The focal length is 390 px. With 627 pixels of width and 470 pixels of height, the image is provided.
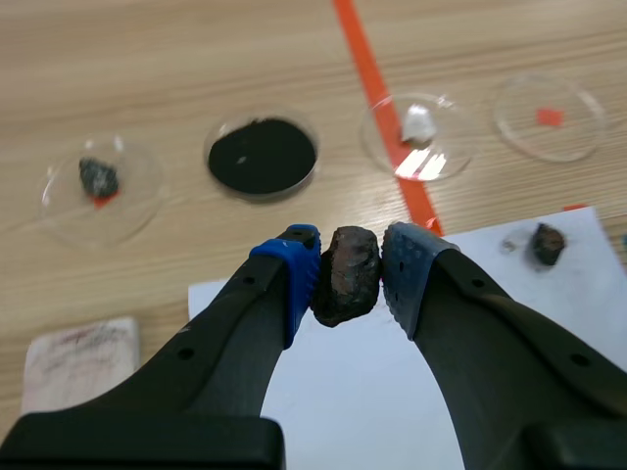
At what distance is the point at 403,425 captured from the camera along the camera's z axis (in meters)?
0.22

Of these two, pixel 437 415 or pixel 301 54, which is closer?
pixel 437 415

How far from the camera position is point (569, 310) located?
9.87 inches

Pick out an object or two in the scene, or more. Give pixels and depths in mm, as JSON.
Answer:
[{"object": "dark mineral", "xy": [345, 273], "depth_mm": 135}]

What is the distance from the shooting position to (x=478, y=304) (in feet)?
0.30

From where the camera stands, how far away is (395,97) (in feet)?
1.08

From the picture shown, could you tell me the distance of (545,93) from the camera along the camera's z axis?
335mm

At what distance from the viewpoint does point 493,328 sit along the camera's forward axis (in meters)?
0.09

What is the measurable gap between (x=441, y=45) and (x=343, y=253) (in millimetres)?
311

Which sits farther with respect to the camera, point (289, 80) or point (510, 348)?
point (289, 80)

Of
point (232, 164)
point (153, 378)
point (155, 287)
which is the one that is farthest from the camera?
point (232, 164)

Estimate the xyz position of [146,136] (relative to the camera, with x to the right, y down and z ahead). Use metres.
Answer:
(-0.138, -0.085, 0.309)

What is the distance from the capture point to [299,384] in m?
0.23

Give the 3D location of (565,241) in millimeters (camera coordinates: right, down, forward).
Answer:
(164, -1, 253)

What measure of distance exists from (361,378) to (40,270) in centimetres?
22.5

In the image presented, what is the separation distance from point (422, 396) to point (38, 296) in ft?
0.83

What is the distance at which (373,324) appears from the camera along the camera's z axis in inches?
9.67

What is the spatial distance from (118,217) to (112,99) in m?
0.12
